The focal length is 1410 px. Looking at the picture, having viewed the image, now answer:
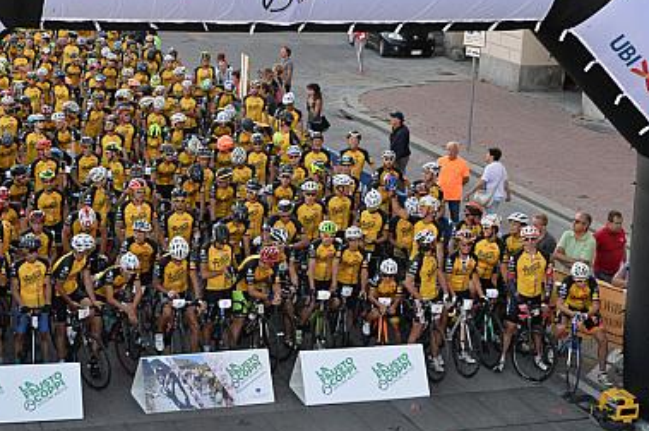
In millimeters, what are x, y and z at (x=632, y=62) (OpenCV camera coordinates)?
(3043, -1517, 14158)

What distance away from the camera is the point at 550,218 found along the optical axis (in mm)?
24182

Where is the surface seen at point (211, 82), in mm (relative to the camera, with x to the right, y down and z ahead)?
(-2090, -2457, 25974)

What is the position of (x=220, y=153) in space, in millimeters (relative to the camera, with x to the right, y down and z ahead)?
(-1551, -929, 20862)

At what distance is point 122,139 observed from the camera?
20502 millimetres

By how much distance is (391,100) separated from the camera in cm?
3493

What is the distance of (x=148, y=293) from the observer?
16356mm

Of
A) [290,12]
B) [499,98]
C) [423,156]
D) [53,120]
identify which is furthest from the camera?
[499,98]

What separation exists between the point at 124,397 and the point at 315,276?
2.72 meters

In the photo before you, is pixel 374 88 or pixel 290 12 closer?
pixel 290 12

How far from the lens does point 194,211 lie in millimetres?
19377

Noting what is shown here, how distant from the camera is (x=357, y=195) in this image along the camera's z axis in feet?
62.1

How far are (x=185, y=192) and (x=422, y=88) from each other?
19164 mm

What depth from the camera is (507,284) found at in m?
16.7

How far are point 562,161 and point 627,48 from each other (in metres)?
14.7

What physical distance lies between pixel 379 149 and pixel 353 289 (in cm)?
1281

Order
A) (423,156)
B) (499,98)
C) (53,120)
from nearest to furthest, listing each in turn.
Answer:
(53,120) → (423,156) → (499,98)

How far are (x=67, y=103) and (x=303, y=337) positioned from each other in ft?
25.3

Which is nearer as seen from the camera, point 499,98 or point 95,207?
point 95,207

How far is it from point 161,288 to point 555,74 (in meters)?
22.6

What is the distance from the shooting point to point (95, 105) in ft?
75.0

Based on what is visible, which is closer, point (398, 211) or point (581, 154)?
point (398, 211)

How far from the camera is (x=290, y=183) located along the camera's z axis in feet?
60.5
